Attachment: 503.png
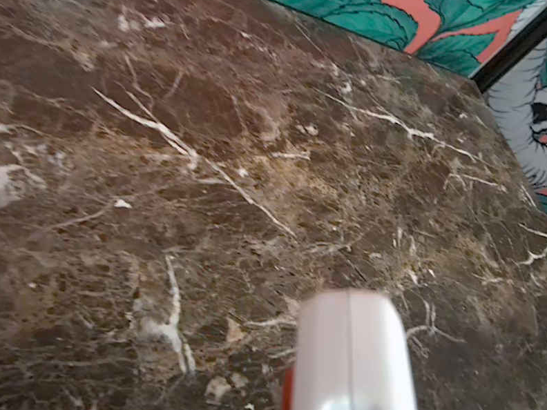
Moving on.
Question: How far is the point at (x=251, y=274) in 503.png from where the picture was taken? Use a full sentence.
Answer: Seen from the camera, the point at (x=251, y=274) in 503.png lies at a depth of 33.1 cm.

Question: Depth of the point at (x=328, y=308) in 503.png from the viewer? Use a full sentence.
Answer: The distance between the lens and the point at (x=328, y=308) in 503.png is 8.2 cm.

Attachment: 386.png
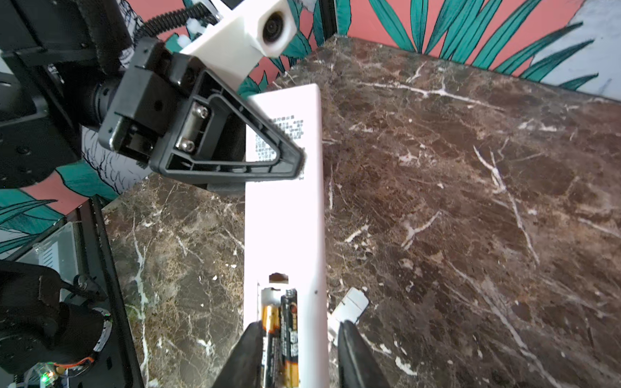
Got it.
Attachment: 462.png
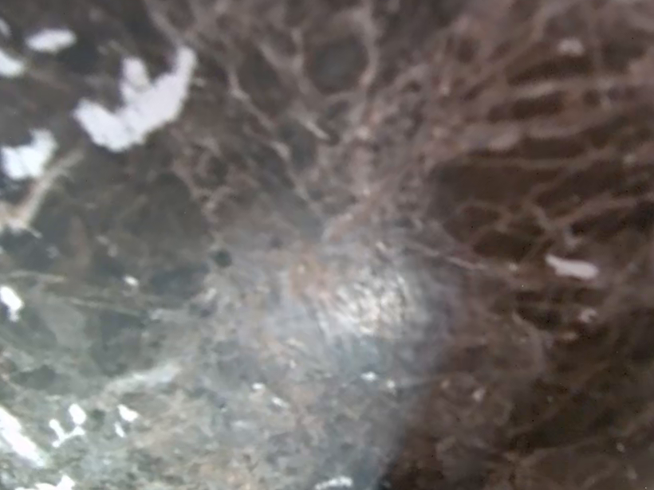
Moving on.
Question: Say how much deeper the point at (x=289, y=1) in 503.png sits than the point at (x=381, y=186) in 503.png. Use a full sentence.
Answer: Taking the point at (x=381, y=186) in 503.png as the reference, the point at (x=289, y=1) in 503.png is farther away by 12.6 cm.

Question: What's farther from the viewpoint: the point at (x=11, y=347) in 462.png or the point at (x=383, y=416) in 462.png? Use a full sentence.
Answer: Of the pair the point at (x=11, y=347) in 462.png and the point at (x=383, y=416) in 462.png, the one farther out is the point at (x=11, y=347) in 462.png.

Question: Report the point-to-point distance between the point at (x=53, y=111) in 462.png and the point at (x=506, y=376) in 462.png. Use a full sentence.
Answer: The point at (x=53, y=111) in 462.png and the point at (x=506, y=376) in 462.png sit about 7.3 cm from each other.

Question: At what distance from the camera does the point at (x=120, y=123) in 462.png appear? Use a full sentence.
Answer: The image puts the point at (x=120, y=123) in 462.png at a depth of 8.0 cm.

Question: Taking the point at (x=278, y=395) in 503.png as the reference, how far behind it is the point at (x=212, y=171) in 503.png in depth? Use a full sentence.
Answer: Depth-wise, the point at (x=212, y=171) in 503.png exceeds the point at (x=278, y=395) in 503.png by 6.9 cm.

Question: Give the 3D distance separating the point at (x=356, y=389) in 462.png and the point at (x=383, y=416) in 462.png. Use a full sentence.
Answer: Measured point to point, the point at (x=356, y=389) in 462.png and the point at (x=383, y=416) in 462.png are 0.6 cm apart.

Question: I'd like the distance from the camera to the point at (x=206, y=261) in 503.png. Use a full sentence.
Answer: Along the camera's viewing axis, the point at (x=206, y=261) in 503.png is 31.8 cm out.

